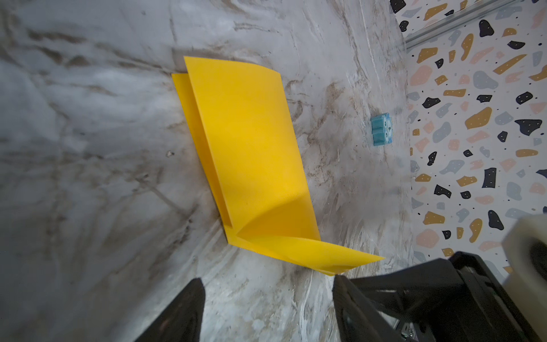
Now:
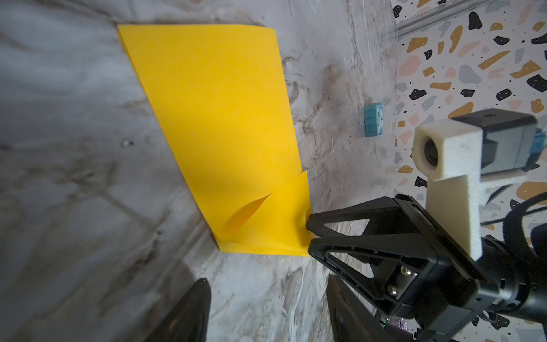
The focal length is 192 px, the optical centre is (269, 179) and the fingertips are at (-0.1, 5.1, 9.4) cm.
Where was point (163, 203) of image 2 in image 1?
[193, 198]
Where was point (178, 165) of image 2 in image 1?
[204, 170]
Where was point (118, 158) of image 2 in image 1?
[164, 164]
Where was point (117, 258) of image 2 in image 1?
[161, 237]
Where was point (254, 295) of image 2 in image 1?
[265, 284]
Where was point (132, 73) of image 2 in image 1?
[174, 104]
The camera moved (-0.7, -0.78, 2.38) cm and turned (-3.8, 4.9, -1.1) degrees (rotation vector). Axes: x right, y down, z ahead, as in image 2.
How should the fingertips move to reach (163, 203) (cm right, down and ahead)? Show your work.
In image 1: (193, 198)
Lens distortion: small
With the camera's turn undone = (193, 198) rotated by (3.8, -4.9, 1.1) degrees = (173, 184)
Parallax in y = 184 - 203 = -19 px
Pixels from centre = 184 - 179 = 5 px
Depth = (focal length · move down - pixels from centre · move ahead) / parallax = (192 · (-0.78) - 5 · 2.38) / (-19) = (-149.76 - 11.9) / (-19) = -161.66 / (-19) = 8.5 cm
Right of the camera = (x - centre x) · depth / focal length = (163 - 269) · 8.5 / 192 = -4.7 cm
Down from the camera = (y - centre y) · depth / focal length = (203 - 179) · 8.5 / 192 = 1.1 cm
Offset = (right, down, depth) - fingertips = (-4.7, 1.1, 8.5) - (-0.1, 5.1, 9.4) = (-4.6, -4.0, -0.9) cm
Is that point where the fingertips would close? no
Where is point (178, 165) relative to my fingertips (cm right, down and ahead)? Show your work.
In image 1: (204, 170)
Lens distortion: small
With the camera's turn undone = (204, 170) rotated by (3.8, -4.9, 1.1) degrees = (185, 155)
Parallax in y = 155 - 165 = -10 px
Pixels from centre = 155 - 179 = -24 px
Depth = (focal length · move down - pixels from centre · move ahead) / parallax = (192 · (-0.78) - (-24) · 2.38) / (-10) = (-149.76 - (-57.12)) / (-10) = -92.64 / (-10) = 9.3 cm
Right of the camera = (x - centre x) · depth / focal length = (178 - 269) · 9.3 / 192 = -4.4 cm
Down from the camera = (y - centre y) · depth / focal length = (165 - 179) · 9.3 / 192 = -0.7 cm
Offset = (right, down, depth) - fingertips = (-4.4, -0.7, 9.3) - (-0.1, 5.1, 9.4) = (-4.3, -5.8, -0.1) cm
Is that point where the fingertips would close? no
